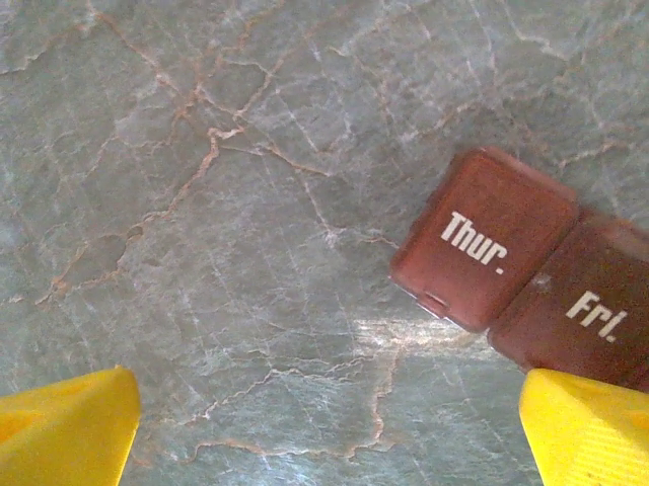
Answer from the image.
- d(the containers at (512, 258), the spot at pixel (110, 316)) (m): 0.176
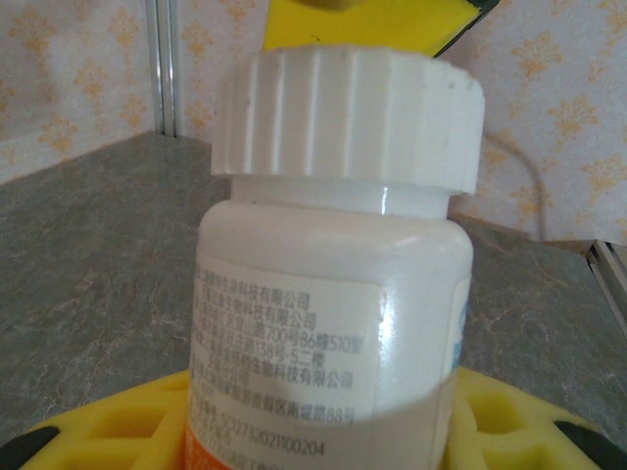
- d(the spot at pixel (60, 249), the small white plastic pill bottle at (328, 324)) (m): 0.411
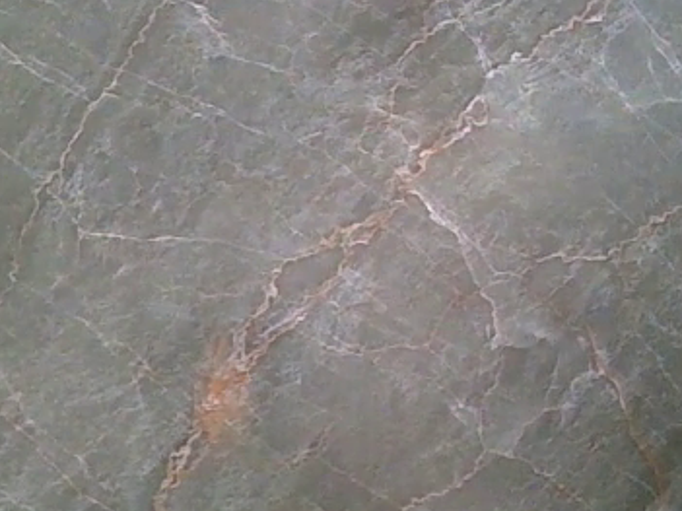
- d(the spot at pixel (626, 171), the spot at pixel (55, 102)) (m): 0.129
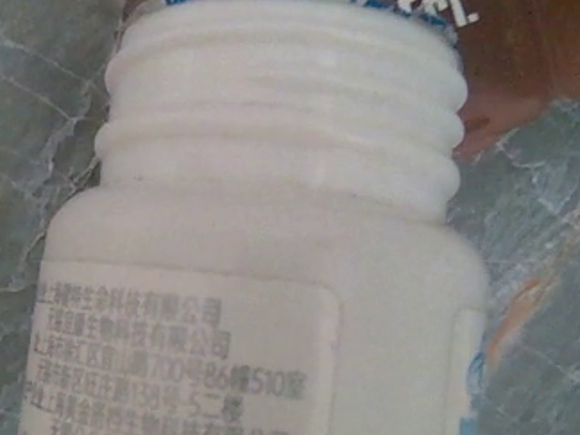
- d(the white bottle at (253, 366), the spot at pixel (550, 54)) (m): 0.079
